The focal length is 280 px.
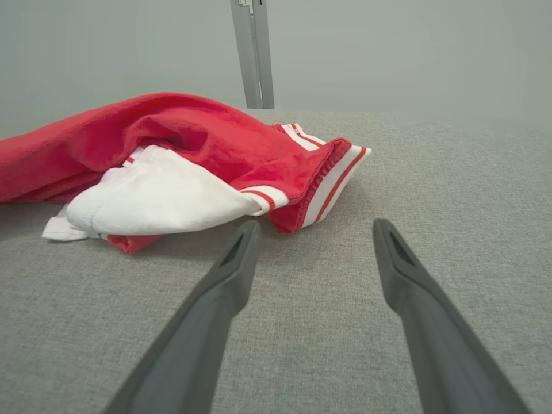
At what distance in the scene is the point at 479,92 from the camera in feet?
2.013

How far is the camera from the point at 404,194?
9.02 inches

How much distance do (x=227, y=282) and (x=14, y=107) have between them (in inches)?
43.66

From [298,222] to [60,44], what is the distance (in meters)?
0.858

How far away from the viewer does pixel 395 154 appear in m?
0.281

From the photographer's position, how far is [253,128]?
0.226 metres

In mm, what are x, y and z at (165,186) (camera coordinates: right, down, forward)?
(-68, -13, 184)

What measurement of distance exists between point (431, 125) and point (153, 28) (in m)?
0.645

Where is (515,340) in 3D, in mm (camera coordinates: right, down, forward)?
(128, 72, 136)

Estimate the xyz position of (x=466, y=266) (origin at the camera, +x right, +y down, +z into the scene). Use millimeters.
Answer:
(123, 39, 172)

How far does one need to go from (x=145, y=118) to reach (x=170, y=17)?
22.47 inches

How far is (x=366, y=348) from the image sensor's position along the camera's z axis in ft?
0.469

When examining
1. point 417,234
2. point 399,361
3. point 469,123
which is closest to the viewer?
point 399,361

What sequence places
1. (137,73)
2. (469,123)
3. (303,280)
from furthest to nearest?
(137,73), (469,123), (303,280)

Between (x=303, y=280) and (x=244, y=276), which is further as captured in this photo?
(x=303, y=280)

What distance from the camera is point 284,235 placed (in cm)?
20.3

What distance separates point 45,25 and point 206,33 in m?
0.393

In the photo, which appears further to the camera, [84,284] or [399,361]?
[84,284]

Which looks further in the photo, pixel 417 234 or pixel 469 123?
pixel 469 123

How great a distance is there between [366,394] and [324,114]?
1.099 feet

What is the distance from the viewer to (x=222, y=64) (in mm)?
684

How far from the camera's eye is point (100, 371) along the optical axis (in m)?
0.151

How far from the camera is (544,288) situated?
6.11 inches
